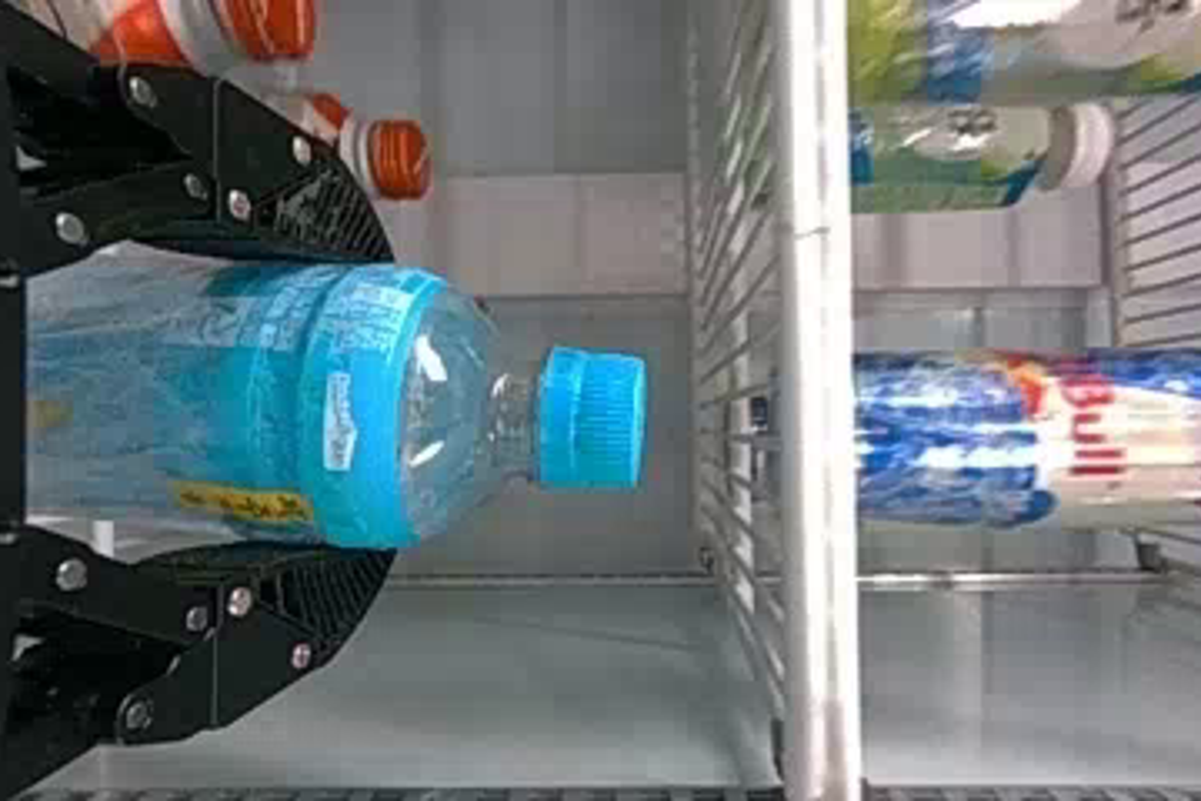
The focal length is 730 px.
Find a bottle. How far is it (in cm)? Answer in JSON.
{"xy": [295, 405], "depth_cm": 14.3}
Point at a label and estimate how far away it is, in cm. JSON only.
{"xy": [275, 508], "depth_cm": 15.0}
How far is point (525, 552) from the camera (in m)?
0.493
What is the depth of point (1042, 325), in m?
0.503
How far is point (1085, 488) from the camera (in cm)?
19.3
